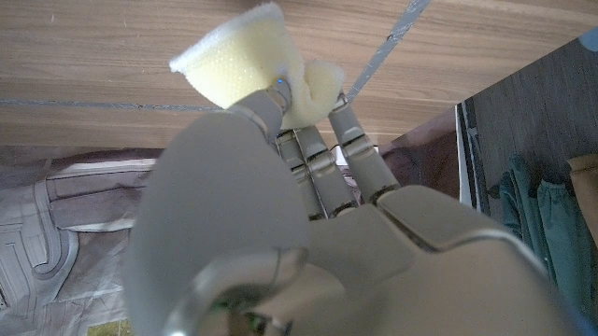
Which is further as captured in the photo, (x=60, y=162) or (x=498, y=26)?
(x=60, y=162)

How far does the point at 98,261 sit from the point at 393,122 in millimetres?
830

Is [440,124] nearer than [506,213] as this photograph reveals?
Yes

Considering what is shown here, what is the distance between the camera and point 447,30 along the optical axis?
23.0 centimetres

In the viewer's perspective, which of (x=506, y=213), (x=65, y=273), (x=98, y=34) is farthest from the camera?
(x=506, y=213)

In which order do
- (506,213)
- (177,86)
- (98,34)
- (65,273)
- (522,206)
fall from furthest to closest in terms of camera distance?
(506,213)
(522,206)
(65,273)
(177,86)
(98,34)

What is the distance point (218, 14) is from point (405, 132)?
0.489 meters

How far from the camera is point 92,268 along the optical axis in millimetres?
561

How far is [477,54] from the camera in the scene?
0.269m

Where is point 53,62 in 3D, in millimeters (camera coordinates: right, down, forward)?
(-310, -132, 268)

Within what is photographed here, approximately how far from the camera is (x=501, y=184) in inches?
50.23

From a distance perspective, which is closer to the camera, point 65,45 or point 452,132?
point 65,45

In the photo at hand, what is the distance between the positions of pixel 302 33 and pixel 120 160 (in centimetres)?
64.7

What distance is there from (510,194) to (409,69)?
148.1cm

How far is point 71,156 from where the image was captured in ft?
1.906

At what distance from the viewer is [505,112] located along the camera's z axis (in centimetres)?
133.2

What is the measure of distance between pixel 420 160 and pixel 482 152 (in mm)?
1219

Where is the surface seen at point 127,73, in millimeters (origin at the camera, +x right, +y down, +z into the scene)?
(-234, -129, 291)

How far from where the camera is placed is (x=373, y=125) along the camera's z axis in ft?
1.597

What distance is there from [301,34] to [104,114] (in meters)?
0.425

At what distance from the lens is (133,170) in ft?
2.052

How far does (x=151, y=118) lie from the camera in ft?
1.411

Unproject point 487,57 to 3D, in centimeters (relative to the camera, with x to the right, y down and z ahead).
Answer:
(25.5, -14.1, 27.4)
